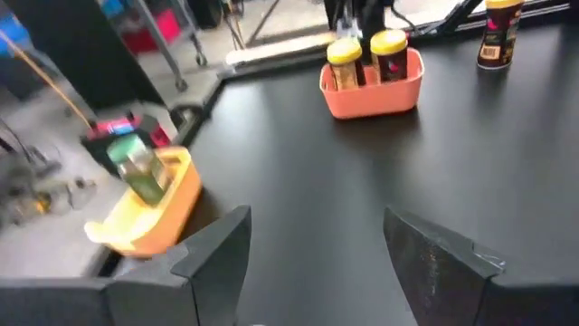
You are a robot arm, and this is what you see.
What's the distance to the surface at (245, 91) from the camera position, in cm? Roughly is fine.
66 cm
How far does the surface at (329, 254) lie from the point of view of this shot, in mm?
322 mm
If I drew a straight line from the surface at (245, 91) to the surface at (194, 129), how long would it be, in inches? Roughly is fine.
6 in
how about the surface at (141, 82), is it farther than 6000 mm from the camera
no
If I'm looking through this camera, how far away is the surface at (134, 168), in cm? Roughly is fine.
39 cm
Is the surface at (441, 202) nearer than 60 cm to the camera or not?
yes
